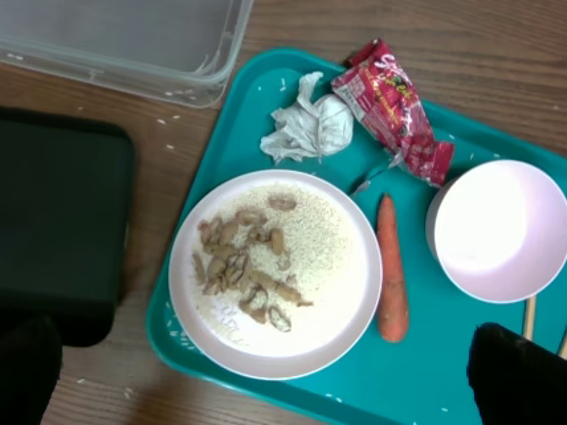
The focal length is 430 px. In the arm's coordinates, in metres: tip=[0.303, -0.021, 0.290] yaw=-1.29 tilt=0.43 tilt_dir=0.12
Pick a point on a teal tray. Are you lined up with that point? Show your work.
Teal tray: pixel (451, 347)
Where the gripper would land: (241, 214)
Error right in the picture ≈ 0.199 m
Error up in the picture ≈ -0.129 m
Picture right, in the arm's axes = (cos(yaw), sin(yaw)) = (cos(-1.29), sin(-1.29)) = (0.277, -0.961)
Picture up, in the arm's axes = (-sin(yaw), cos(yaw)) = (0.961, 0.277)
Move = error right · picture right + error up · picture up = 0.199 · (0.277, -0.961) + (-0.129) · (0.961, 0.277) = (-0.069, -0.227) m
Goal = tip + move = (0.303, -0.021) + (-0.069, -0.227) = (0.234, -0.248) m
Length of the move = √((-0.069)² + (-0.227)²) = 0.237 m
Lined up (within 0.02 m)? 0.237 ≥ 0.02, so no
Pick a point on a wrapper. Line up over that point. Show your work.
Wrapper: pixel (391, 113)
Where the gripper would land: (241, 214)
Error right in the picture ≈ 0.126 m
Error up in the picture ≈ 0.087 m
Picture right, in the arm's axes = (cos(yaw), sin(yaw)) = (cos(-1.29), sin(-1.29)) = (0.277, -0.961)
Picture up, in the arm's axes = (-sin(yaw), cos(yaw)) = (0.961, 0.277)
Move = error right · picture right + error up · picture up = 0.126 · (0.277, -0.961) + 0.087 · (0.961, 0.277) = (0.119, -0.097) m
Goal = tip + move = (0.303, -0.021) + (0.119, -0.097) = (0.422, -0.118) m
Length of the move = √(0.119² + (-0.097)²) = 0.154 m
Lined up before moving (within 0.02 m)? 0.154 ≥ 0.02, so no
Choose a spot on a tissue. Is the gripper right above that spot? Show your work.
Tissue: pixel (305, 127)
Where the gripper would land: (241, 214)
Error right in the picture ≈ 0.053 m
Error up in the picture ≈ 0.074 m
Picture right, in the arm's axes = (cos(yaw), sin(yaw)) = (cos(-1.29), sin(-1.29)) = (0.277, -0.961)
Picture up, in the arm's axes = (-sin(yaw), cos(yaw)) = (0.961, 0.277)
Move = error right · picture right + error up · picture up = 0.053 · (0.277, -0.961) + 0.074 · (0.961, 0.277) = (0.086, -0.030) m
Goal = tip + move = (0.303, -0.021) + (0.086, -0.030) = (0.389, -0.051) m
Length of the move = √(0.086² + (-0.030)²) = 0.091 m
Lined up (within 0.02 m)? 0.091 ≥ 0.02, so no
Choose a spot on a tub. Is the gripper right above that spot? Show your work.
Tub: pixel (81, 15)
Where the gripper would land: (241, 214)
Error right in the picture ≈ -0.141 m
Error up in the picture ≈ 0.174 m
Picture right, in the arm's axes = (cos(yaw), sin(yaw)) = (cos(-1.29), sin(-1.29)) = (0.277, -0.961)
Picture up, in the arm's axes = (-sin(yaw), cos(yaw)) = (0.961, 0.277)
Move = error right · picture right + error up · picture up = -0.141 · (0.277, -0.961) + 0.174 · (0.961, 0.277) = (0.128, 0.184) m
Goal = tip + move = (0.303, -0.021) + (0.128, 0.184) = (0.431, 0.163) m
Length of the move = √(0.128² + 0.184²) = 0.224 m
Lined up (within 0.02 m)? 0.224 ≥ 0.02, so no
